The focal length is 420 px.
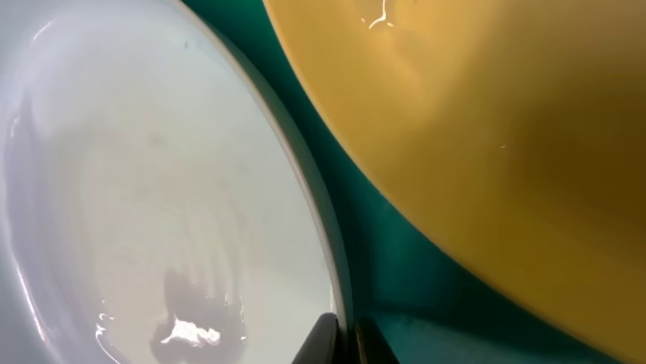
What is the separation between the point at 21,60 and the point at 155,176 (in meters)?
0.068

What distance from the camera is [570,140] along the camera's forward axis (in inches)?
3.02

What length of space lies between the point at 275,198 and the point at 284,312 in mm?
33

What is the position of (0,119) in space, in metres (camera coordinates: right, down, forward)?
(-0.120, -0.023, 0.162)

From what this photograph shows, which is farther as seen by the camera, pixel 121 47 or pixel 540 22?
pixel 121 47

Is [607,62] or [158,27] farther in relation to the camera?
[158,27]

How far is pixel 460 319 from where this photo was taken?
0.098m

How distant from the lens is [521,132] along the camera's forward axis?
80mm

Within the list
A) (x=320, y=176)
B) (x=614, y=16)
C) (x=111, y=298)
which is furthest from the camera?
(x=111, y=298)

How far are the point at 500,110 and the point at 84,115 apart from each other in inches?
5.04

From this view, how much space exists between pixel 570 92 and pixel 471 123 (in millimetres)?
18

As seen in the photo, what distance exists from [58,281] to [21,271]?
0.069ft

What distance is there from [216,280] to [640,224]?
108 mm

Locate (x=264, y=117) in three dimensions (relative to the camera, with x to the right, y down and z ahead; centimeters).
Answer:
(-1.4, -1.6, 10.4)

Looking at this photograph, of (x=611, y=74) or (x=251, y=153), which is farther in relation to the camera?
(x=251, y=153)

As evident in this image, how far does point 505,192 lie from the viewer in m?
0.085

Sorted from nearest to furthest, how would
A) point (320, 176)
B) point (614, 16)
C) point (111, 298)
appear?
point (614, 16) → point (320, 176) → point (111, 298)

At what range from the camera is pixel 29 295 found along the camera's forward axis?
6.95 inches

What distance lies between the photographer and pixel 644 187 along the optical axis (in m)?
0.073

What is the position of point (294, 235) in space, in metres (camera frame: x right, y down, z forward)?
(-0.007, 0.014, 0.111)

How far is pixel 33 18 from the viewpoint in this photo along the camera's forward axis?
0.451 ft

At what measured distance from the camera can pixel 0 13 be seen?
139mm

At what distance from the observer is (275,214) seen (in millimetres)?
112
